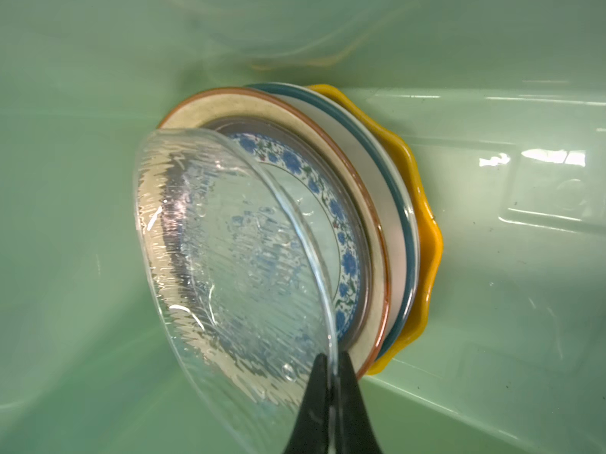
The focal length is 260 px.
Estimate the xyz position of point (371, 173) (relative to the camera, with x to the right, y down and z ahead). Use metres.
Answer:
(0.034, -0.024, 0.123)

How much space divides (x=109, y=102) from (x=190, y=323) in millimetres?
140

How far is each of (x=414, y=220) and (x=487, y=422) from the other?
0.147 m

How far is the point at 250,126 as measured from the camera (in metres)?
0.133

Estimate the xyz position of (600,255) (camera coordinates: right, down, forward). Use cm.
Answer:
(15.0, 1.4, 11.8)

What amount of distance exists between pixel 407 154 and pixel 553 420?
0.175 meters

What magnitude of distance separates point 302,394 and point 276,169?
4.74 inches

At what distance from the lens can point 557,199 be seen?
4.77 inches

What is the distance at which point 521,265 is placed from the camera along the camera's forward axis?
0.136 metres

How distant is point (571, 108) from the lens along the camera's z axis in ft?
0.362

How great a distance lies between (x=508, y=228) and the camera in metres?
0.134

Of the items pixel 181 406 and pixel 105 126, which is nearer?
pixel 105 126

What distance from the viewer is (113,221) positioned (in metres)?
0.182

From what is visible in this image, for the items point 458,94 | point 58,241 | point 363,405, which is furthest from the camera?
point 58,241

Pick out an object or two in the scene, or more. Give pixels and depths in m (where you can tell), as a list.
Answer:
- clear glass plate [225, 255]
- blue-and-white plate [345, 259]: 0.132 m
- yellow scalloped plate [428, 243]
- cream plate [374, 255]: 0.124 m

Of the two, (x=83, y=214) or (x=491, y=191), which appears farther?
(x=83, y=214)

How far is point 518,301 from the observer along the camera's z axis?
0.141 m

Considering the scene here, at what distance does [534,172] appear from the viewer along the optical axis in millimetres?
123
